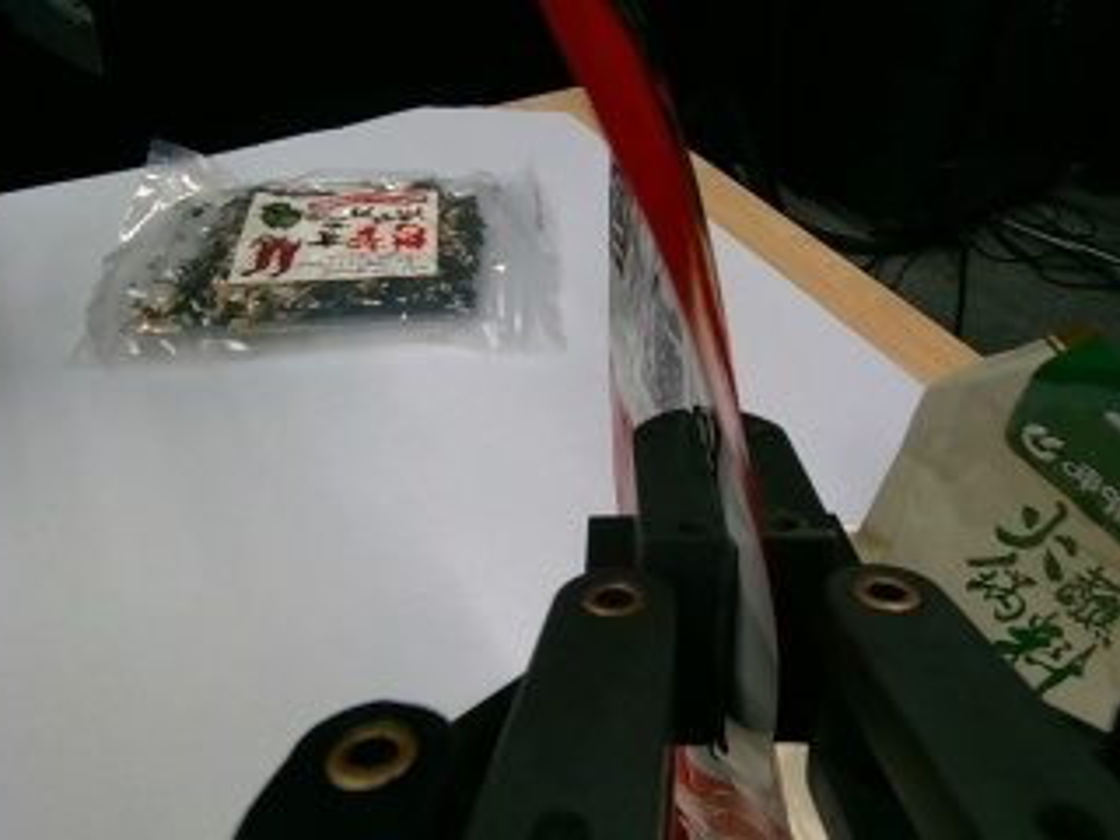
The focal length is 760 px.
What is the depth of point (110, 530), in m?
0.347
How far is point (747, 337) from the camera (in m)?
0.461
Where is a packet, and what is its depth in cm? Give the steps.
Position in the image: (407, 253)
Edge pixels: (114, 252), (548, 241)
Span in pixels = √((548 − 114)² + (252 − 241)²) = 434 px
Physical span ≈ 27.3 cm
Distance from the camera = focal length × physical span / span in pixels = 760 × 27.3 / 434 = 47.8 cm
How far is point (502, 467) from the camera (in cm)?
38.3
